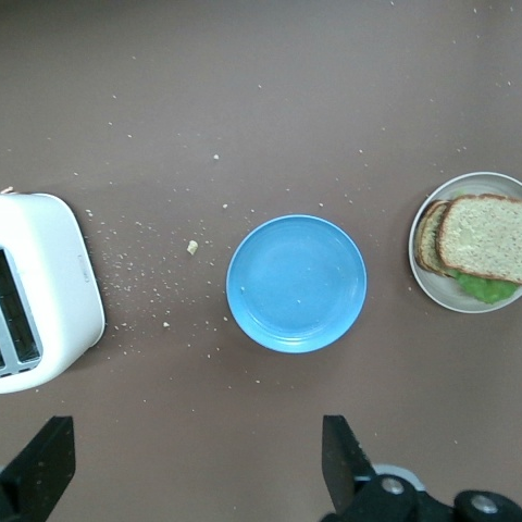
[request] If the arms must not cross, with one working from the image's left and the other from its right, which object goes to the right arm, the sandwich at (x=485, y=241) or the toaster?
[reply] the sandwich
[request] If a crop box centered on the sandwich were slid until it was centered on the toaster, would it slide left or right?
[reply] left
